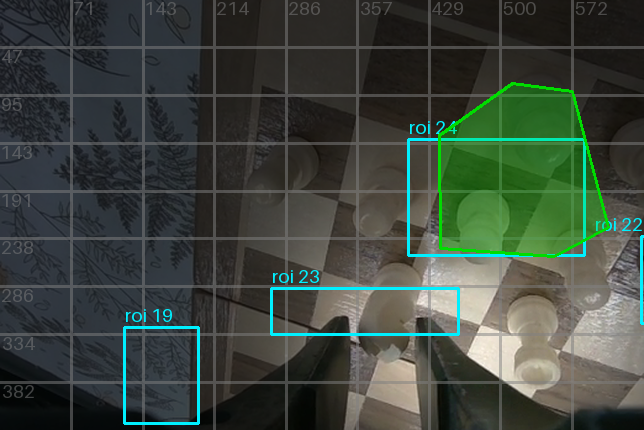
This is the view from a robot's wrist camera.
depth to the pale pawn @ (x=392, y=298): 154 mm
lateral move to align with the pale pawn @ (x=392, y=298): right 4 mm
